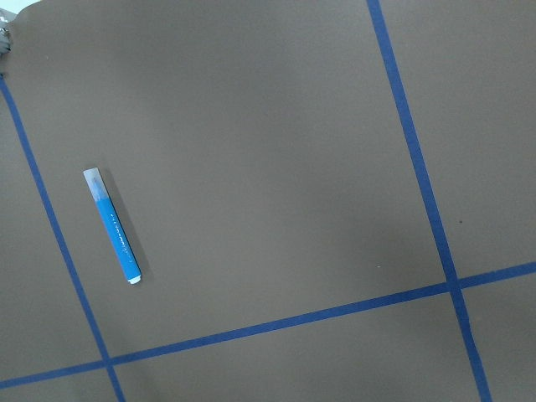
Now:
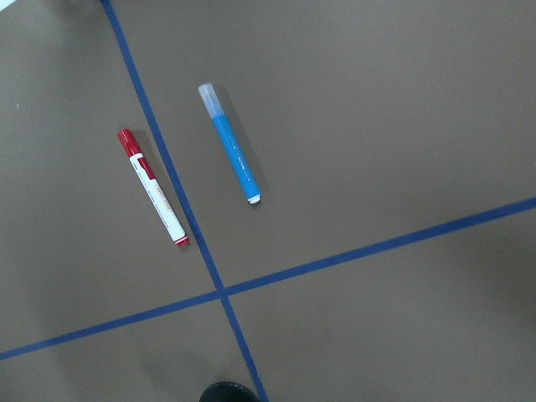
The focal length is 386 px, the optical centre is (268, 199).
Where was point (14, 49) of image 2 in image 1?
out of view
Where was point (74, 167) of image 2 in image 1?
out of view
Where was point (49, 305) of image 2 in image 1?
out of view
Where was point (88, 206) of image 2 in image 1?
out of view
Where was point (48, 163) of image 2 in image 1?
out of view
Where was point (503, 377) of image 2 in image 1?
out of view
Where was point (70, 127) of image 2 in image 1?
out of view
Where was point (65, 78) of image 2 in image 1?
out of view
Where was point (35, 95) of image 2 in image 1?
out of view
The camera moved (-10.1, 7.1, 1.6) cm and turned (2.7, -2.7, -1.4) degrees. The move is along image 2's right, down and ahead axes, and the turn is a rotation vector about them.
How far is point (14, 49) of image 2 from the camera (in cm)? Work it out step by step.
Same point in image 1: out of view, so can't triangulate
Estimated depth ≈ 47.8 cm
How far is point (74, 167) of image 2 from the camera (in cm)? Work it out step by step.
Same point in image 1: out of view, so can't triangulate
Estimated depth ≈ 47.1 cm
